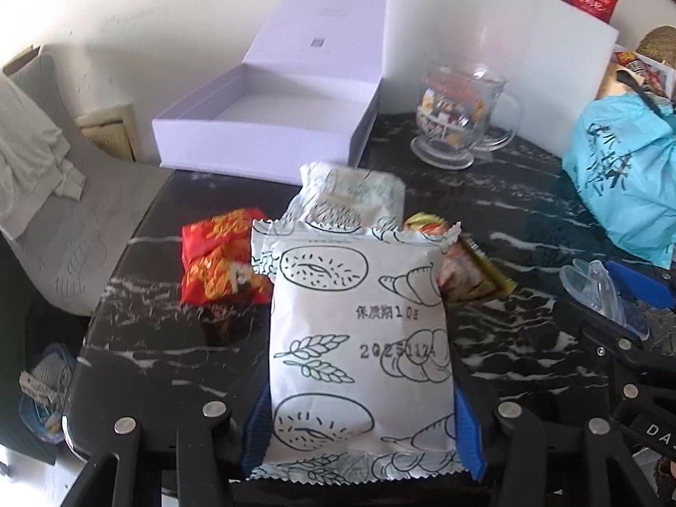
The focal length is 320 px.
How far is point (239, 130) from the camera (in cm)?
26.1
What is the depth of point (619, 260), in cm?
28.9
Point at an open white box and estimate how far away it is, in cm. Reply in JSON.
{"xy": [270, 131], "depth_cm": 25.9}
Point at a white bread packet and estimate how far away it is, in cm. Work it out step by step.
Location: (360, 343)
Endpoints: (269, 352), (449, 351)
Size in pixels = sqrt((449 - 269)^2 + (352 - 351)^2) = 180 px
True size ≈ 5.3 cm
Distance from the camera = focal length * true size / size in pixels = 320 * 5.3 / 180 = 9.4 cm
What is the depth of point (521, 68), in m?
0.371
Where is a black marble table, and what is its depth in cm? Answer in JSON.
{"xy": [166, 343], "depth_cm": 18.1}
